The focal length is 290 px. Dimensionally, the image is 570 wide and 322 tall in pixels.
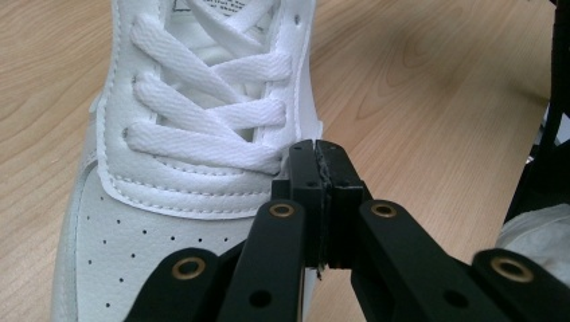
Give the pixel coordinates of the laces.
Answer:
[202,114]

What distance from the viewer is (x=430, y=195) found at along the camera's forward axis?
198mm

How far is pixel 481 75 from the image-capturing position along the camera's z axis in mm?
264

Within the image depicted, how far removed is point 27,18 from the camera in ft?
0.522

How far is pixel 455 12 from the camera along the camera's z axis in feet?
0.943

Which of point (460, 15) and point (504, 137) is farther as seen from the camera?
point (460, 15)

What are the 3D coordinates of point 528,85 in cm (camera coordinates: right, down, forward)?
(23.7, -7.4, 28.1)

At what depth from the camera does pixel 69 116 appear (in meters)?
0.147

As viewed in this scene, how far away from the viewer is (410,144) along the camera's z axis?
209 mm

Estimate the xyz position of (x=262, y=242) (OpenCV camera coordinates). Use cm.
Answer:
(-0.5, 1.7, 6.2)

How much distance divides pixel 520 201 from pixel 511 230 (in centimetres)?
4.1

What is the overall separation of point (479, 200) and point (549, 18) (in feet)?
0.960

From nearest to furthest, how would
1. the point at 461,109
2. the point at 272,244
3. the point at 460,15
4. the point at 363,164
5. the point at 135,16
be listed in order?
the point at 272,244 < the point at 135,16 < the point at 363,164 < the point at 461,109 < the point at 460,15

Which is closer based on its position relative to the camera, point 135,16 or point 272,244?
point 272,244

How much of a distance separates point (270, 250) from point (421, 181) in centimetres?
16.9

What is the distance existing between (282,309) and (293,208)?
0.030 metres

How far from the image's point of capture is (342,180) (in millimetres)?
82

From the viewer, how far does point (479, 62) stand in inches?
10.62
